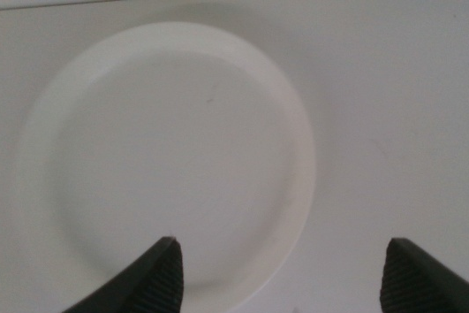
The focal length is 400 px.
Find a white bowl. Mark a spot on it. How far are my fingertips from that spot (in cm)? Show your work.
Where the fingertips would meet: at (282, 265), depth ≈ 11.9 cm
White bowl: at (168, 168), depth ≈ 26.2 cm
Ahead = object depth - fingertip depth = 26.2 - 11.9 = 14.3 cm
Right of the fingertips ≈ -6.7 cm
Down from the fingertips ≈ -2.5 cm
Total distance = sqrt(ahead^2 + right^2 + down^2) = sqrt(14.3^2 + (-6.7)^2 + (-2.5)^2) = 16.0 cm
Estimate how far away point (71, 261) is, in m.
0.256
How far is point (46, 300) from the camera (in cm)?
25.4
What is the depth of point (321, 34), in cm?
27.1
